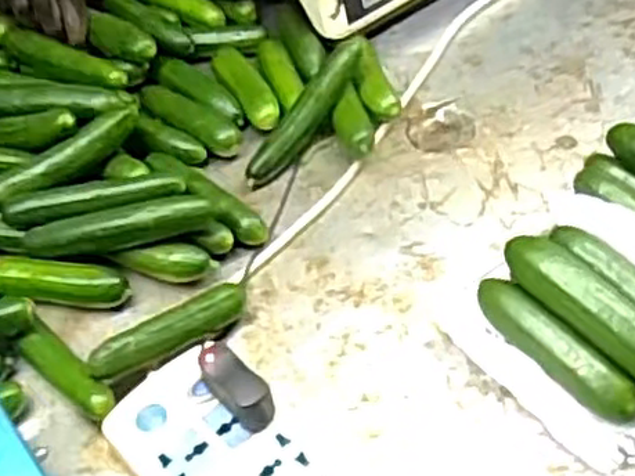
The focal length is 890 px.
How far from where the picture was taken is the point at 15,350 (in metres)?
0.644

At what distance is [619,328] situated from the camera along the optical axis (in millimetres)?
543

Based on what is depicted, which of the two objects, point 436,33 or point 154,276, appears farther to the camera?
point 436,33

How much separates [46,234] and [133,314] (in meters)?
0.091

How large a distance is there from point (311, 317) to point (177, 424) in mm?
135

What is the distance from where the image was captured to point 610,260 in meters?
0.601

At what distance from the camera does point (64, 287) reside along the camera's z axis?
0.656 m

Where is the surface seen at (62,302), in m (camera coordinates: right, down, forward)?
(-0.191, 0.048, 0.662)

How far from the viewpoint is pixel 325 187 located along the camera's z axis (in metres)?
0.739

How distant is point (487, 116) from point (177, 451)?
15.68 inches

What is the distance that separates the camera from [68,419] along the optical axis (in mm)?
610

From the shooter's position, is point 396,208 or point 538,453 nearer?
point 538,453

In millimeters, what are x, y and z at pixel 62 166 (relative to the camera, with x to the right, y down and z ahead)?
(-203, -57, 705)

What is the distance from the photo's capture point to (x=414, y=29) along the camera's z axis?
2.835 feet

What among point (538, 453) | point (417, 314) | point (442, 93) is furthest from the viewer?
point (442, 93)

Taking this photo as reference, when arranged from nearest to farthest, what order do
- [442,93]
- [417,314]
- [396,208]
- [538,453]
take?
1. [538,453]
2. [417,314]
3. [396,208]
4. [442,93]

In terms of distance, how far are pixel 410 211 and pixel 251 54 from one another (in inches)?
9.14

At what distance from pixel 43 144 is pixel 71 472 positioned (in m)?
0.285

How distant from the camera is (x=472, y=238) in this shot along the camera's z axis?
685mm

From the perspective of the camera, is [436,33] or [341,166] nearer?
[341,166]

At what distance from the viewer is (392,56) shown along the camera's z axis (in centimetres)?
83.9

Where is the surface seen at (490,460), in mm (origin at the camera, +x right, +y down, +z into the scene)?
(110, 142, 576)

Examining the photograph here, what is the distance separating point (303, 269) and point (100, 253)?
154 millimetres
